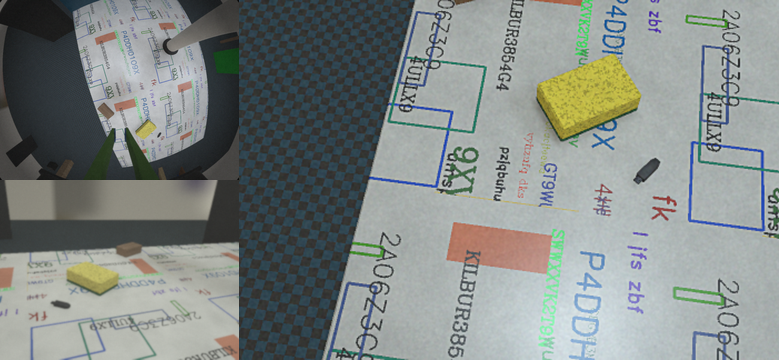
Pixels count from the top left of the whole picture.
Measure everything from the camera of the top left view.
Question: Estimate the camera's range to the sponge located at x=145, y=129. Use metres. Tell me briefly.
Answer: The depth of the sponge located at x=145, y=129 is 0.439 metres.

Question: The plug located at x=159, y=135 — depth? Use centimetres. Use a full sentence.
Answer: The z-distance from the camera to the plug located at x=159, y=135 is 46.7 centimetres.

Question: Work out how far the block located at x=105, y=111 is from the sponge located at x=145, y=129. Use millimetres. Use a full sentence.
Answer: The block located at x=105, y=111 and the sponge located at x=145, y=129 sit about 230 millimetres from each other.

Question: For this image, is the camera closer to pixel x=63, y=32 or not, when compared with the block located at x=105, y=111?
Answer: no

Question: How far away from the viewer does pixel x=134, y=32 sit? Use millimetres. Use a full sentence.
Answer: Seen from the camera, pixel x=134, y=32 lies at a depth of 399 millimetres.

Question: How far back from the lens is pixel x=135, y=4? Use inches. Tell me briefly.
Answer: Looking through the camera, pixel x=135, y=4 is about 14.4 inches away.

